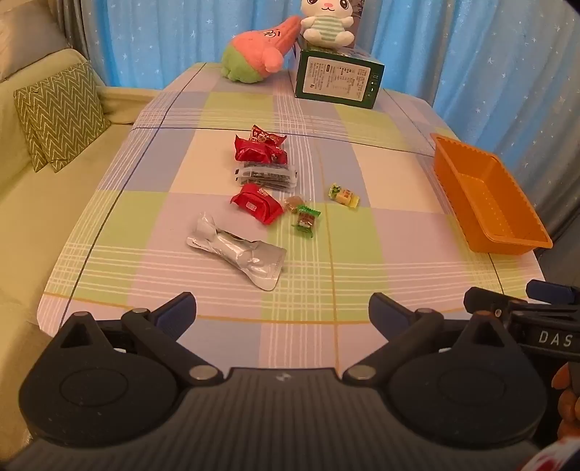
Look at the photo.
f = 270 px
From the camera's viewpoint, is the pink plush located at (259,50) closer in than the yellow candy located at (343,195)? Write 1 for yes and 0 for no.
0
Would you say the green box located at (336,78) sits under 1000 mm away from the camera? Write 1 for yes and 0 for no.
1
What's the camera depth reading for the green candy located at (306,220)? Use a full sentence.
The estimated depth of the green candy located at (306,220) from the camera is 342 mm.
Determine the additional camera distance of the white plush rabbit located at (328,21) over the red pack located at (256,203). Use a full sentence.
How much farther the white plush rabbit located at (328,21) is than the red pack located at (256,203) from the camera: 144 mm.
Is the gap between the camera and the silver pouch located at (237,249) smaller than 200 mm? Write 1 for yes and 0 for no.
0
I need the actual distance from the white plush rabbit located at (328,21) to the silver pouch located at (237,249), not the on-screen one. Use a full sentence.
From the white plush rabbit located at (328,21) to the silver pouch located at (237,249) it is 561 mm.
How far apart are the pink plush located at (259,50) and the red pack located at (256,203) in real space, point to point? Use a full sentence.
The direct distance between the pink plush located at (259,50) and the red pack located at (256,203) works out to 465 mm.
